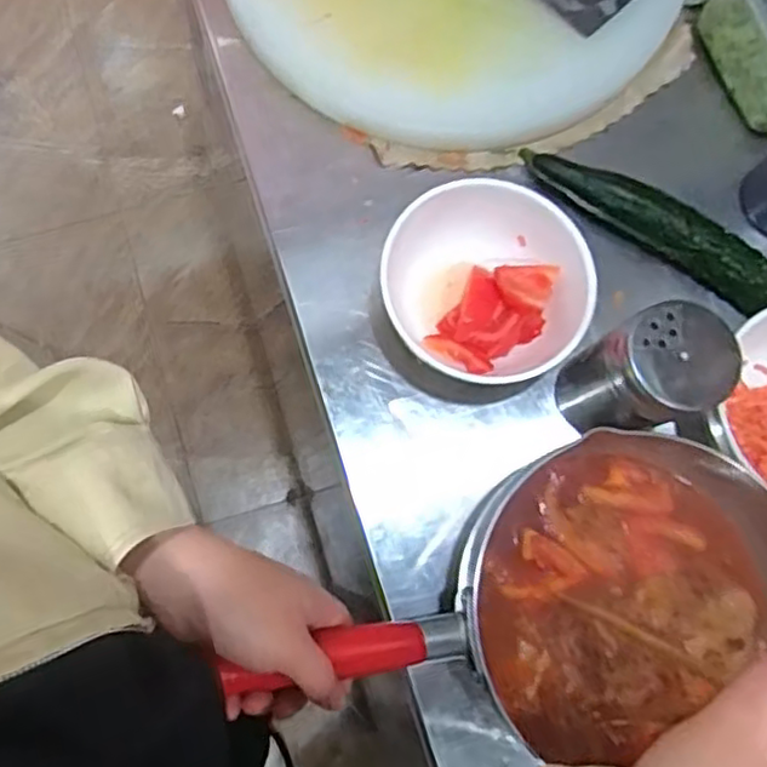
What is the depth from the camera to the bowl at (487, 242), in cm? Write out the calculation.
Opposite edges: (378, 283), (598, 283)
True span across the view ≈ 15.0 cm
Apparent span = 598 - 378 = 220 px
Focal length ≈ 760 px
Depth = focal length · true span / apparent span = 760 · 15.0 / 220 = 51.8 cm
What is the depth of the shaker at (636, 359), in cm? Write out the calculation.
Opposite edges: (575, 430), (727, 324)
True span across the view ≈ 11.6 cm
Apparent span = √((727 - 575)² + (430 - 324)²) = 185 px
Depth = focal length · true span / apparent span = 760 · 11.6 / 185 = 47.7 cm
